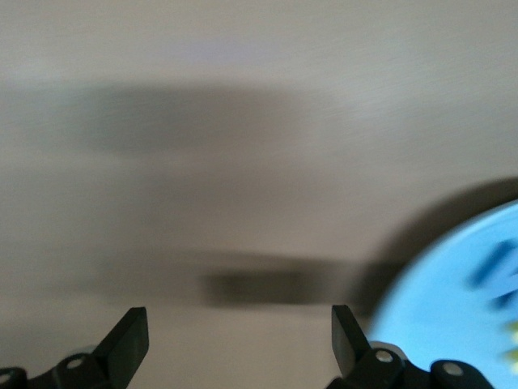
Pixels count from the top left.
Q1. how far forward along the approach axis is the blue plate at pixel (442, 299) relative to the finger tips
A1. About 0.7 centimeters.

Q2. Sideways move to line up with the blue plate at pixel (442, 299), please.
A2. Right 11.1 centimeters.

